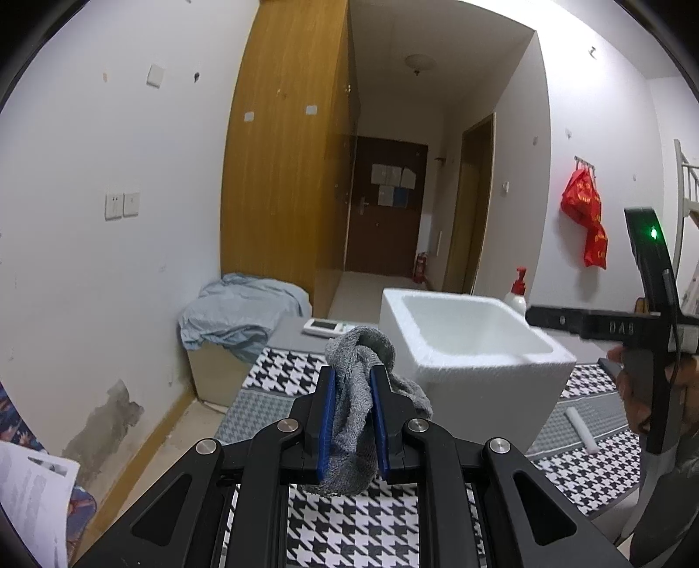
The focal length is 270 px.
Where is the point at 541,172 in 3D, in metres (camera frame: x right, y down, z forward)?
(1.138, -0.786, 1.171)

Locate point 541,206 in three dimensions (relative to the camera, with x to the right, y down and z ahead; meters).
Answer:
(1.117, -0.570, 1.217)

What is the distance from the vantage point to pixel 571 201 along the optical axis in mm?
1039

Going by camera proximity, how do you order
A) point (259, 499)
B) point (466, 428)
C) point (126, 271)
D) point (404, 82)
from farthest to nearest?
point (404, 82)
point (126, 271)
point (466, 428)
point (259, 499)

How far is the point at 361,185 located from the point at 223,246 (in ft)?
9.058

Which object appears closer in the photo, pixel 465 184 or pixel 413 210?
pixel 465 184

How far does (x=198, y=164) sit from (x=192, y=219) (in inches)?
11.01

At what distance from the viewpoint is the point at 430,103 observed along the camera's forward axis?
2.819 metres

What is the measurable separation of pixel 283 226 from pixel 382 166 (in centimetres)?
278.1

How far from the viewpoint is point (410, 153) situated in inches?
135.35

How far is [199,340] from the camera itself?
1.043 meters

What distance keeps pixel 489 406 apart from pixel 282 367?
12.98 inches

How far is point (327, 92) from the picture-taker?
1.117 meters

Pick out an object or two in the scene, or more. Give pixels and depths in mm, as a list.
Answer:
- white foam box [480,385]: 182 mm
- grey cloth-covered box [240,319]: 1098 mm
- grey knitted sock [355,415]: 93 mm
- remote [328,327]: 555 mm

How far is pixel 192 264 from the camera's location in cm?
118.4

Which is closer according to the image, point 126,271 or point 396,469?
point 396,469

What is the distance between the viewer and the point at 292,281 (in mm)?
1512

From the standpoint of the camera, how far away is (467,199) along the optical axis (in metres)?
2.576
